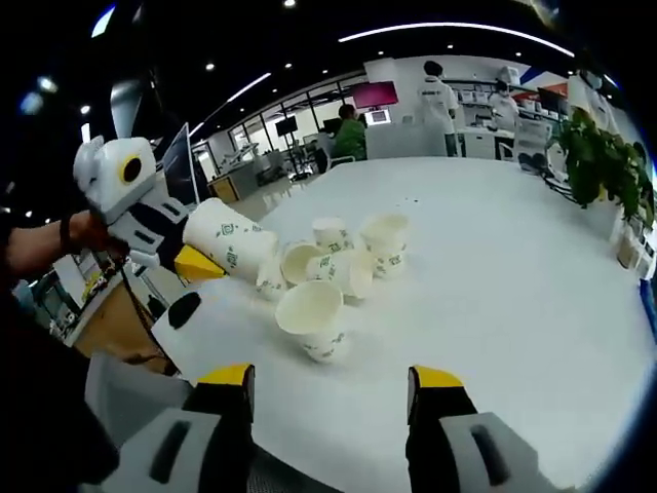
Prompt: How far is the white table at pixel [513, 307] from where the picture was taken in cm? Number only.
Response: 21.4

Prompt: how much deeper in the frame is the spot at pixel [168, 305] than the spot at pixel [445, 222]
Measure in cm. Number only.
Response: 103.5

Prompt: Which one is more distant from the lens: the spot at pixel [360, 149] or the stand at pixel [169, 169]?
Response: spot at pixel [360, 149]

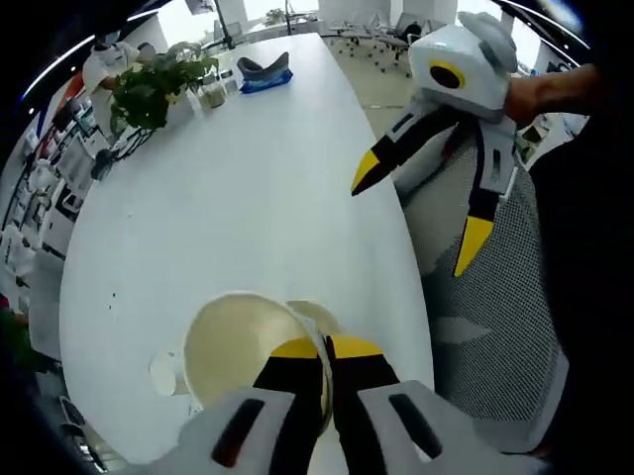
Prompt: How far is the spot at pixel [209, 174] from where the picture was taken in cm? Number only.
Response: 38.0

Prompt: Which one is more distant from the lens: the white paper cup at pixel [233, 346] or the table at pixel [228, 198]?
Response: table

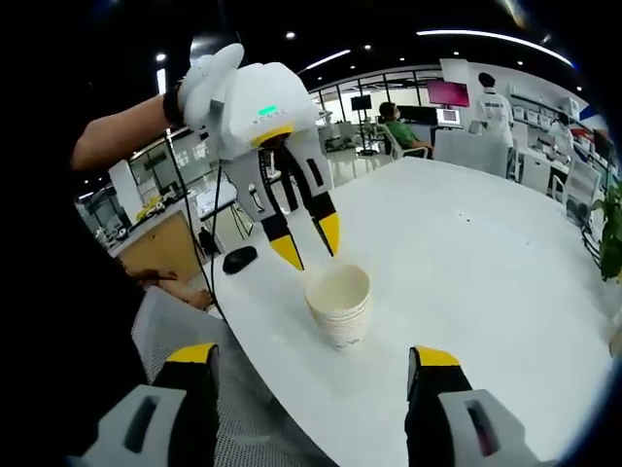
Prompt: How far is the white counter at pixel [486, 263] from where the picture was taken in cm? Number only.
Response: 32.1

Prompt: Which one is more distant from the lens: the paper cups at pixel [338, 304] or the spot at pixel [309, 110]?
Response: paper cups at pixel [338, 304]

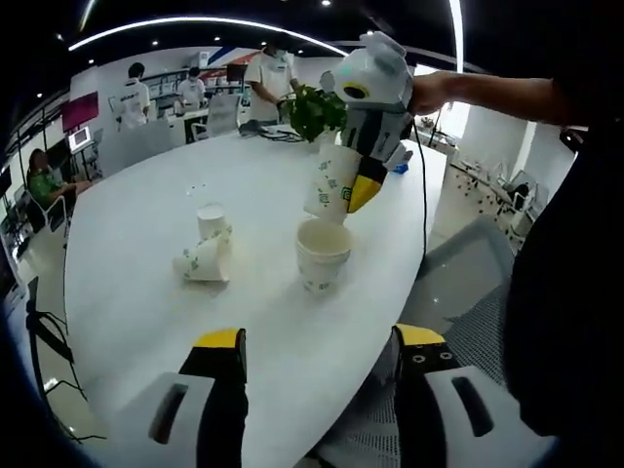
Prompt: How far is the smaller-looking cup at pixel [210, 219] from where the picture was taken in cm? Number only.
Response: 29.3

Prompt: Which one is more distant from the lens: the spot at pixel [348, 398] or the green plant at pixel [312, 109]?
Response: green plant at pixel [312, 109]

